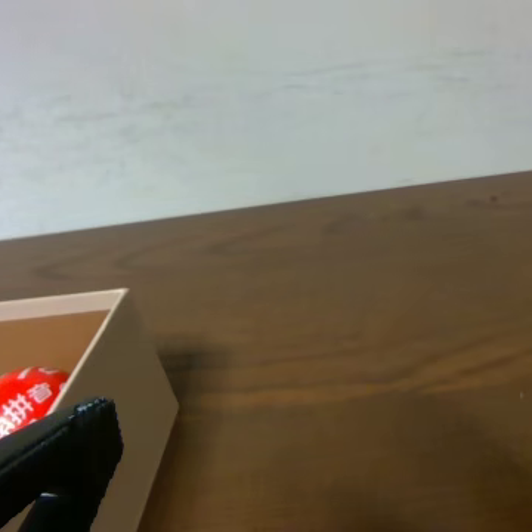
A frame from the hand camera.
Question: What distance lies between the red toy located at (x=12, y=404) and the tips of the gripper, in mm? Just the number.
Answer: 225

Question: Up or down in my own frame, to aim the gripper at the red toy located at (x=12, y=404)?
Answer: down

